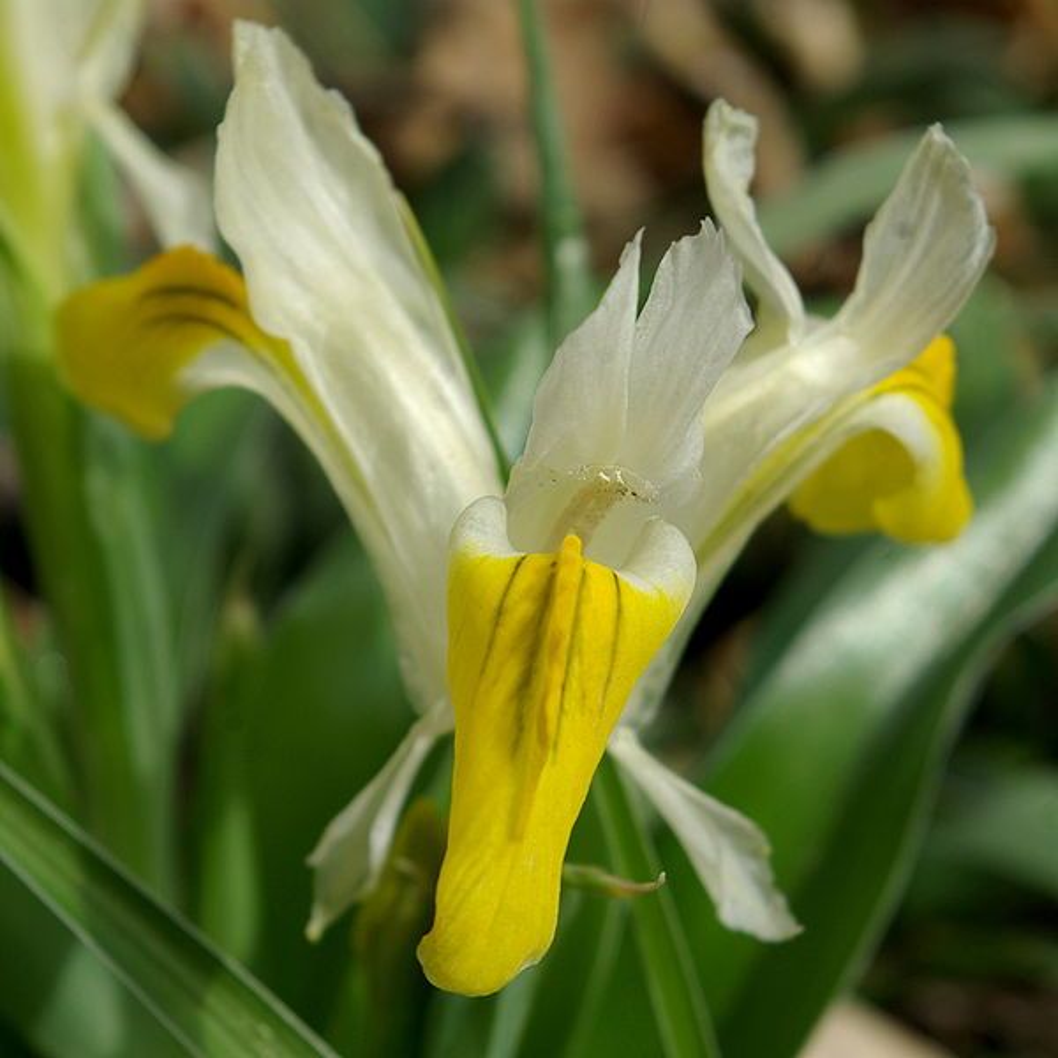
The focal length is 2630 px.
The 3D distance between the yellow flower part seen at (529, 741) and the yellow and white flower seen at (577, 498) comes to 1.4 cm.
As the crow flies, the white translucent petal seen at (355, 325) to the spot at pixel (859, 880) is 4.7 cm.
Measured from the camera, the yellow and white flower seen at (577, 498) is 12.5 cm away.
